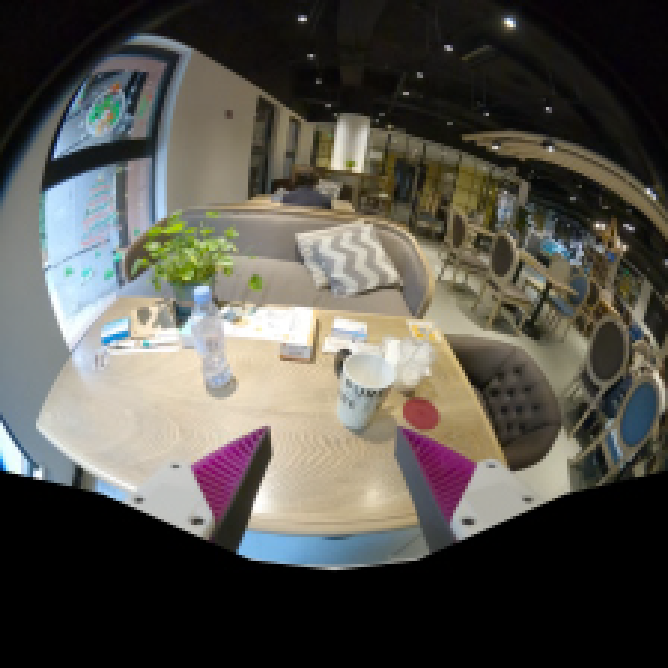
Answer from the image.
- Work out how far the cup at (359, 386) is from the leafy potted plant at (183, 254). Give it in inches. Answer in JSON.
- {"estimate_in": 21.8}
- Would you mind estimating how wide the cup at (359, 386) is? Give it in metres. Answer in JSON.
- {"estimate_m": 0.080}
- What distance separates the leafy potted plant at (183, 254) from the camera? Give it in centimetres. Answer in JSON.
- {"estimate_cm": 57.9}
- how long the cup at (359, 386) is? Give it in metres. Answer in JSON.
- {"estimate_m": 0.133}
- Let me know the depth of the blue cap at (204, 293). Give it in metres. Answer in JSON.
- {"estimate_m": 0.403}
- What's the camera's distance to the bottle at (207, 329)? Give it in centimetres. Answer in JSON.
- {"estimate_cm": 41.8}
